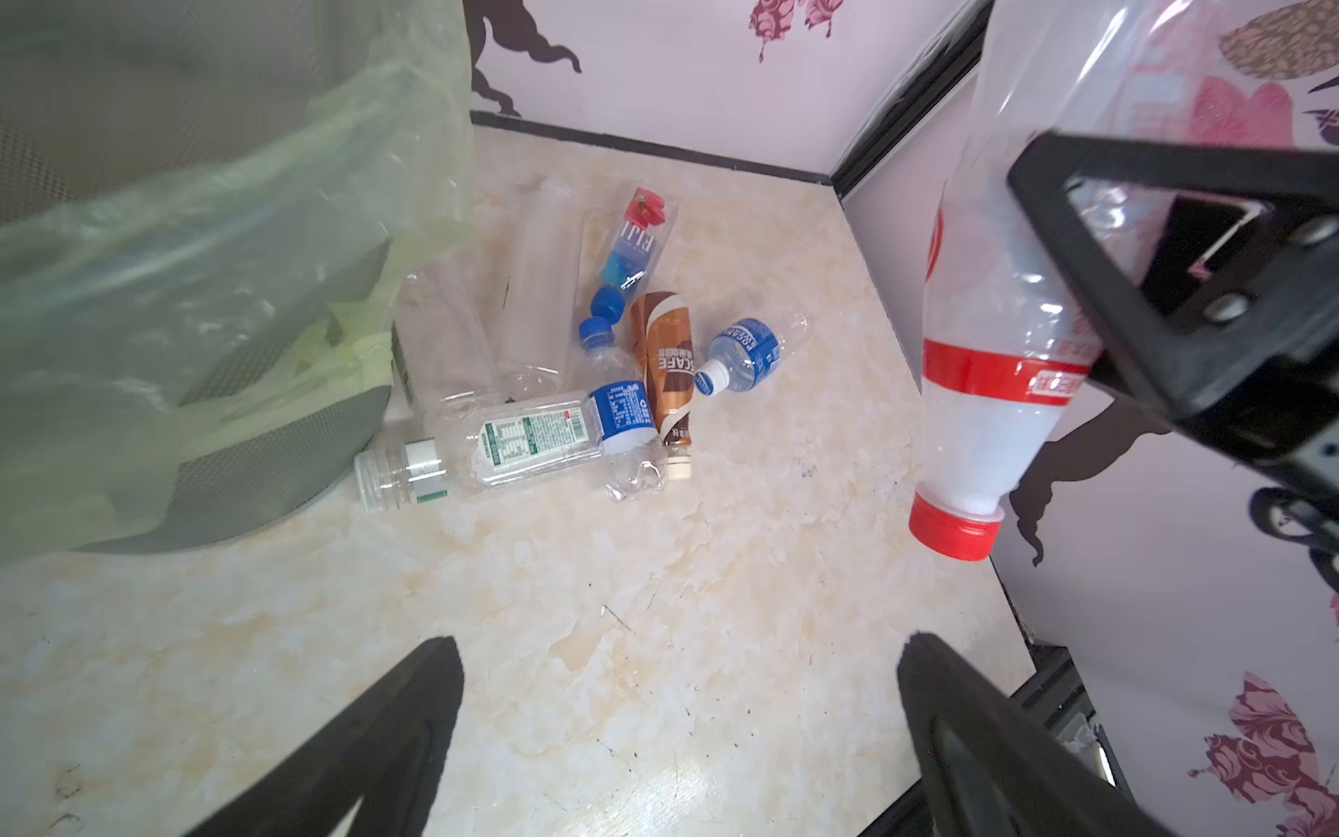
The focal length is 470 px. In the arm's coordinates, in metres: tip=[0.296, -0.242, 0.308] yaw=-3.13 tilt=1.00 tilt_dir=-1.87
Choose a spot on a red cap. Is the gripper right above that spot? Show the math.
Red cap: pixel (955, 536)
Where the gripper would land: (491, 656)
Error right in the picture ≈ 0.134 m
Error up in the picture ≈ 0.039 m
Picture right, in the arm's axes = (cos(yaw), sin(yaw)) = (cos(-3.13), sin(-3.13)) = (-1.000, -0.012)
Picture up, in the arm's axes = (-sin(yaw), cos(yaw)) = (0.012, -1.000)
Move = error right · picture right + error up · picture up = 0.134 · (-1.000, -0.012) + 0.039 · (0.012, -1.000) = (-0.134, -0.041) m
New position = tip + move = (0.296, -0.242) + (-0.134, -0.041) = (0.162, -0.283) m
Length of the move = √((-0.134)² + (-0.041)²) = 0.140 m
Lined up (within 0.02 m)? 0.140 ≥ 0.02, so no
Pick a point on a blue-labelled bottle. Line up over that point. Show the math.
Blue-labelled bottle: pixel (746, 353)
Where the gripper would land: (491, 656)
Error right in the picture ≈ 0.192 m
Error up in the picture ≈ 0.247 m
Picture right, in the arm's axes = (cos(yaw), sin(yaw)) = (cos(-3.13), sin(-3.13)) = (-1.000, -0.012)
Picture up, in the arm's axes = (-sin(yaw), cos(yaw)) = (0.012, -1.000)
Move = error right · picture right + error up · picture up = 0.192 · (-1.000, -0.012) + 0.247 · (0.012, -1.000) = (-0.189, -0.249) m
New position = tip + move = (0.296, -0.242) + (-0.189, -0.249) = (0.107, -0.491) m
Length of the move = √((-0.189)² + (-0.249)²) = 0.313 m
Lined up before the move (within 0.02 m)? 0.313 ≥ 0.02, so no
